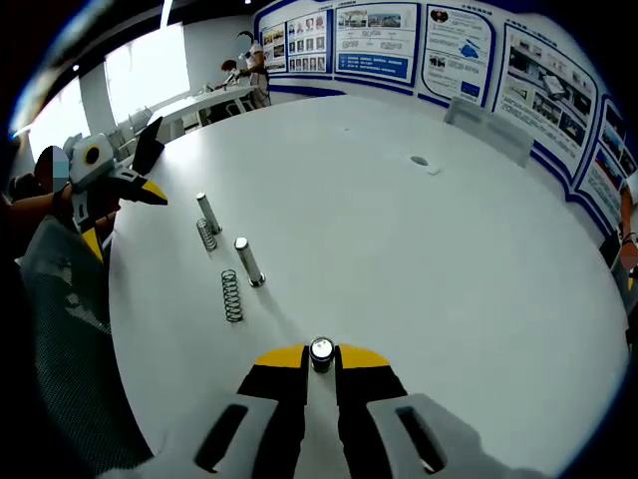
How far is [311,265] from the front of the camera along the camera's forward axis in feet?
0.70

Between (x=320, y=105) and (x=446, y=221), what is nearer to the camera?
(x=446, y=221)

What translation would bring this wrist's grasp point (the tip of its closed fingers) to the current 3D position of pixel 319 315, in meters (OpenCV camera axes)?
(-0.007, -0.001, 0.055)

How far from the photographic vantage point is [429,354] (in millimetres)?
153

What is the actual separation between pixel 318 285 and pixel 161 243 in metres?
0.23

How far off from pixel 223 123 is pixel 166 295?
2.165ft

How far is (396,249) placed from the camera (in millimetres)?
229

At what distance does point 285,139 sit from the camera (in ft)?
1.44

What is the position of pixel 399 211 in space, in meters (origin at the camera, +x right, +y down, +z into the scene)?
(0.105, -0.050, 0.273)

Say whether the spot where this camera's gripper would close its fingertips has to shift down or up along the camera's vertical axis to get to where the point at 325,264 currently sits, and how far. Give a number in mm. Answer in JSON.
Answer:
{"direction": "up", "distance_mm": 44}

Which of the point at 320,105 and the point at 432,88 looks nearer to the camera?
the point at 320,105

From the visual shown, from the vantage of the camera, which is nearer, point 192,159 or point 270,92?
point 192,159

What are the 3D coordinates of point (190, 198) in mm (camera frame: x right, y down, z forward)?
(-221, -83, 298)

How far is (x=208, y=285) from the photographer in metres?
0.20

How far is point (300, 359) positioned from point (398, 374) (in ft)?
0.35

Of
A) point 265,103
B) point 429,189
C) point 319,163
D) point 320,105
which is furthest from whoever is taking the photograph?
point 265,103

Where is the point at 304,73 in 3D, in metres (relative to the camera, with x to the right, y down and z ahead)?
(-0.275, -2.644, 2.395)

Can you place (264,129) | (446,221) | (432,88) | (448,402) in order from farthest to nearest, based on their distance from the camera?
(432,88) → (264,129) → (446,221) → (448,402)

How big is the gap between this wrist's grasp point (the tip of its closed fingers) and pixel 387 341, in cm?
6.7

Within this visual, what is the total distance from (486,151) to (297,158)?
0.68m

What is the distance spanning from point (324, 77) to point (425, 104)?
1517mm

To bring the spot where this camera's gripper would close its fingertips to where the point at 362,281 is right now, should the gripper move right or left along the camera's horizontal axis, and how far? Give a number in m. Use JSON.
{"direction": "right", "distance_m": 0.035}

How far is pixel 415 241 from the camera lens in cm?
23.7

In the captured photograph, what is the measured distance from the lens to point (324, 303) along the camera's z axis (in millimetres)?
187

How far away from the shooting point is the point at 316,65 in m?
2.16

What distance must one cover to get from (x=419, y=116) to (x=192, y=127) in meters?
4.22

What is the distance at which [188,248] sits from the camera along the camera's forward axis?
227 millimetres
